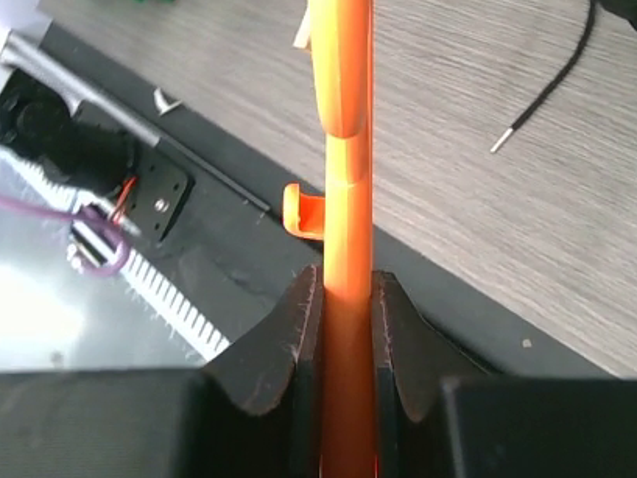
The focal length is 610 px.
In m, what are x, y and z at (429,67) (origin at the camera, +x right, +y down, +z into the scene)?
(0.079, -0.123, 0.428)

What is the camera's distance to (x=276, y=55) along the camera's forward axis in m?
0.516

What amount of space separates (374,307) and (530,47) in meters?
0.333

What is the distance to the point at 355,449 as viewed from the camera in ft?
0.349

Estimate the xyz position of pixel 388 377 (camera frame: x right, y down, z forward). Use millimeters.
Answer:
(9, 18, 79)

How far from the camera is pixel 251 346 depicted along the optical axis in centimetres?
9.2

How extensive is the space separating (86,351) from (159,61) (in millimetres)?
293

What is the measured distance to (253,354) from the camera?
89 millimetres

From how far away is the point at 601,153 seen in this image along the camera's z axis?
13.94 inches

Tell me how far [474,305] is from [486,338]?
0.073 feet

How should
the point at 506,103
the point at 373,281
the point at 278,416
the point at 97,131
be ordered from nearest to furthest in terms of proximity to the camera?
the point at 278,416, the point at 373,281, the point at 506,103, the point at 97,131

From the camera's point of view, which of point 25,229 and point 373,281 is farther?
point 25,229

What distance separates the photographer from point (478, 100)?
0.403m

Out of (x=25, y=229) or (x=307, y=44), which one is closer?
(x=307, y=44)

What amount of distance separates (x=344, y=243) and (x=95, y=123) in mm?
590

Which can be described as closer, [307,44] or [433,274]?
[433,274]

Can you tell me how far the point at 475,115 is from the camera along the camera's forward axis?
1.324 ft

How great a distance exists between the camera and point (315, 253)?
470mm

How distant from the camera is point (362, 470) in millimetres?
105

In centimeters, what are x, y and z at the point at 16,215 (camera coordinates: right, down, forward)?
(-34.4, -2.8, 71.7)

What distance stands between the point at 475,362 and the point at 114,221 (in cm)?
38.0

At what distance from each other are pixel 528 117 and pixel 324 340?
318 millimetres

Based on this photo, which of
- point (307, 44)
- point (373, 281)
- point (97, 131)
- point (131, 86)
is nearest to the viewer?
point (373, 281)
